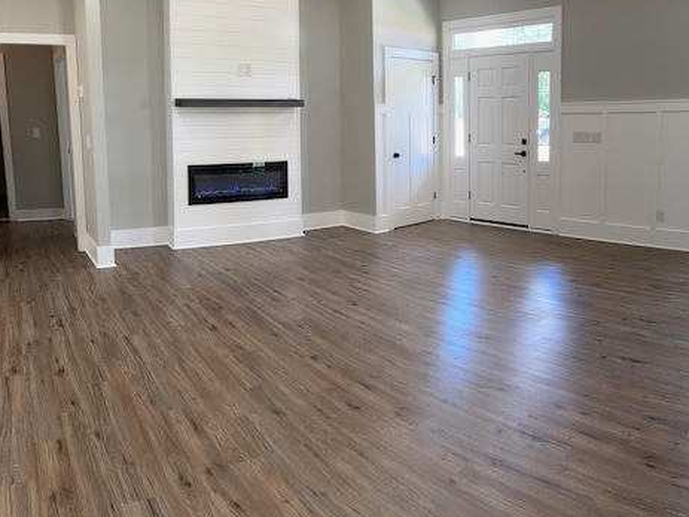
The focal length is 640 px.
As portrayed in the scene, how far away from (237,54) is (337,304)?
356 centimetres

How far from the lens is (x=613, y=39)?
22.2 ft

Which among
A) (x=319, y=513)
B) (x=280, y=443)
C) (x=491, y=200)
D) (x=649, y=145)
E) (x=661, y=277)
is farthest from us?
(x=491, y=200)

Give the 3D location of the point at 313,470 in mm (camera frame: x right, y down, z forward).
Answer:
(-127, 864, 2630)

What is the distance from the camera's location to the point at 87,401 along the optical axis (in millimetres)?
3311

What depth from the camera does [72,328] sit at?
446 centimetres

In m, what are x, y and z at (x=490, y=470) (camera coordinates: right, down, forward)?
(0.59, 0.86, 2.60)

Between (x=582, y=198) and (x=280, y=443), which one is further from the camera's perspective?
(x=582, y=198)

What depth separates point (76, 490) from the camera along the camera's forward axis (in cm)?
251

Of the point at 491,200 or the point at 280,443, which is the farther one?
the point at 491,200

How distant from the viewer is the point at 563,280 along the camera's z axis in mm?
5481

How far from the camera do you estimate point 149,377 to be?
11.8 ft

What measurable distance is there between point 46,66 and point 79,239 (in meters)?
3.32

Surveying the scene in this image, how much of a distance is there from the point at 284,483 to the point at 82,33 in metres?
5.21

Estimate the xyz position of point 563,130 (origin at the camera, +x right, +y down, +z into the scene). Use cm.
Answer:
(255, -149, 731)

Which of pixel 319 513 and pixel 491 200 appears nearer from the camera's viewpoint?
pixel 319 513

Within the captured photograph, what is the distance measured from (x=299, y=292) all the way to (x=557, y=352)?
7.25ft

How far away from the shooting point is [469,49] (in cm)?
809

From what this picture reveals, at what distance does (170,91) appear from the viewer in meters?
6.78

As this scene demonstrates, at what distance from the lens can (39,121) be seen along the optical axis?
8974 millimetres

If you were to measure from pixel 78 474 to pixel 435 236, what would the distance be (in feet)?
18.3

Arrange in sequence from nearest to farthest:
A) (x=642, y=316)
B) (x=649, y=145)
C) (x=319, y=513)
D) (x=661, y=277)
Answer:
1. (x=319, y=513)
2. (x=642, y=316)
3. (x=661, y=277)
4. (x=649, y=145)

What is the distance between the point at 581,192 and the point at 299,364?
4.83m
